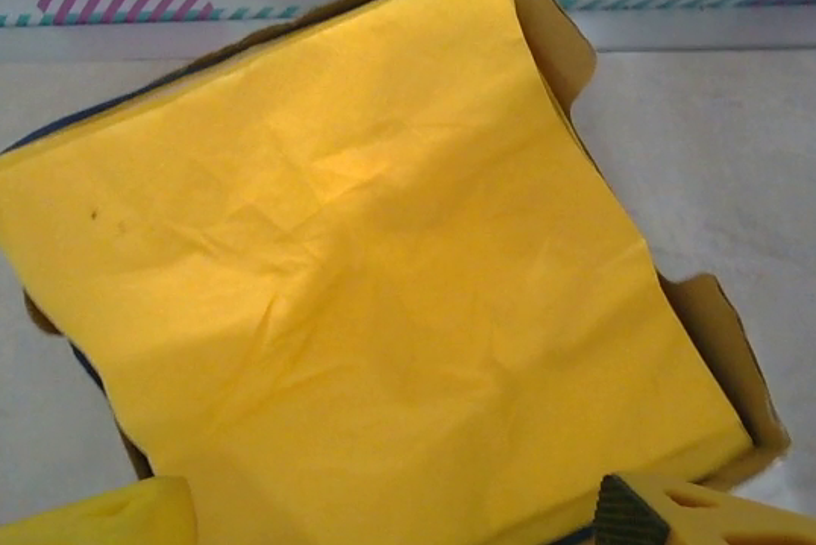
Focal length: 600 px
[request] If the brown cardboard carrier switched sides relative to the gripper, would it end up on the camera's right?
[reply] No.
[request] Suppose a half-photo thumbnail must exclude the brown cardboard carrier. Which half, left or right, should it show?
[reply] Left.
